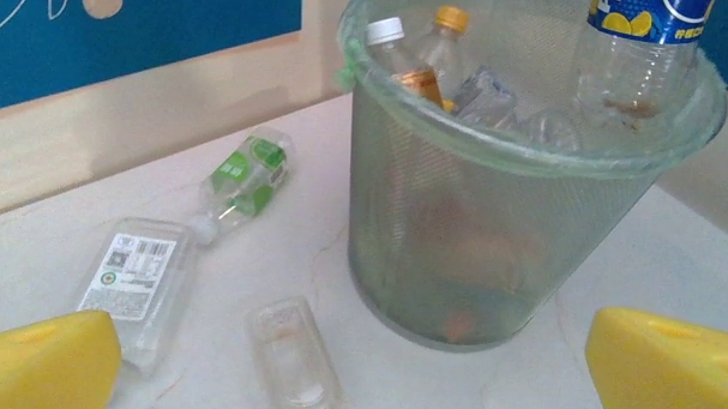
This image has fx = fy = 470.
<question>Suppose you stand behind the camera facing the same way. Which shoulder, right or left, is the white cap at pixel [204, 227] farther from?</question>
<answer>right</answer>
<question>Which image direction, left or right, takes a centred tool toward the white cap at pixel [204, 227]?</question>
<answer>left</answer>
